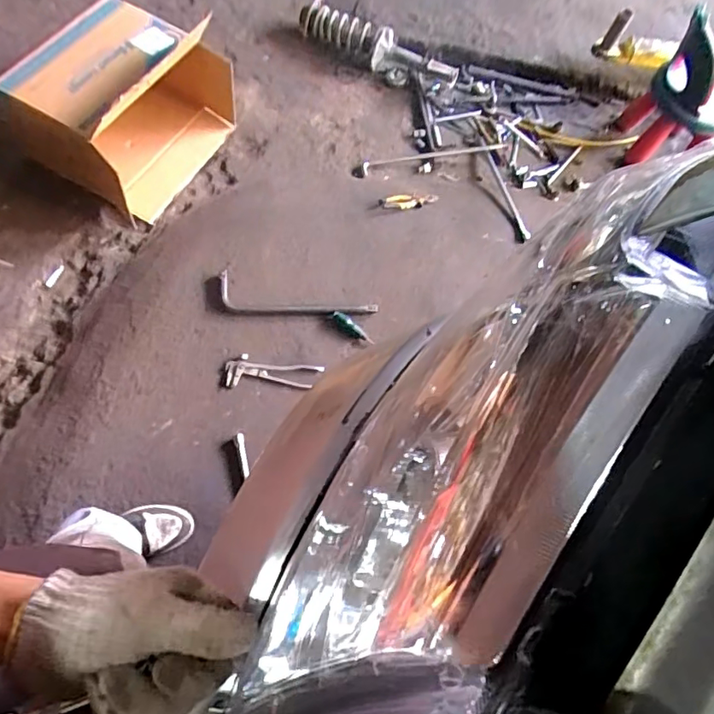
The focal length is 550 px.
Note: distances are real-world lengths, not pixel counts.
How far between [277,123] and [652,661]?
1936 mm

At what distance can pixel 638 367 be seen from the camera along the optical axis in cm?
22.1

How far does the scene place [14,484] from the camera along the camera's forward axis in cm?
124.1

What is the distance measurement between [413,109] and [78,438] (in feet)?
4.839

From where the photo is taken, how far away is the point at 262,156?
5.849 ft

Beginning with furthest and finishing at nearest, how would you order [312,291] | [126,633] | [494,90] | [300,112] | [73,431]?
[494,90] → [300,112] → [312,291] → [73,431] → [126,633]

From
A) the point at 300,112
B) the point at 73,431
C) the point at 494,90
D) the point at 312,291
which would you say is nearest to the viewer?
the point at 73,431

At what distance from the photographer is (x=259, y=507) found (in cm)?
125.6

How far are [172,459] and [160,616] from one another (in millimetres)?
1034

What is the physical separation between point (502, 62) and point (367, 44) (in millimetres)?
472

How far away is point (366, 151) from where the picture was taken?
6.107 ft

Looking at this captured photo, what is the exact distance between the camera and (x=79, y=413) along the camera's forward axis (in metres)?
1.309

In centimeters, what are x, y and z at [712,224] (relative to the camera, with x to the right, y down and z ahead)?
(14.7, -5.5, 22.6)

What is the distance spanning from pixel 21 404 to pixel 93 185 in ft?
2.138

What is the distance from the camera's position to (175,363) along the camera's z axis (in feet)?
4.527

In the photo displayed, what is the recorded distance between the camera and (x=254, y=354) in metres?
1.426

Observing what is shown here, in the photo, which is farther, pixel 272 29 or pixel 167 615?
pixel 272 29

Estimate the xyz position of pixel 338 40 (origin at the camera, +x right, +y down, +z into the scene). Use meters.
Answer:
(-0.067, -1.157, 1.995)

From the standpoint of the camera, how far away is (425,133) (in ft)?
6.242

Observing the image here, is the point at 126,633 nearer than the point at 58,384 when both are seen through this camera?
Yes

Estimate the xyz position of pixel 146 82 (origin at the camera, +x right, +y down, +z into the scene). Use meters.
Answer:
(-0.512, -0.668, 1.326)

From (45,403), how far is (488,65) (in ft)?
5.786

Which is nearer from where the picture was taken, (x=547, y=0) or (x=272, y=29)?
(x=272, y=29)
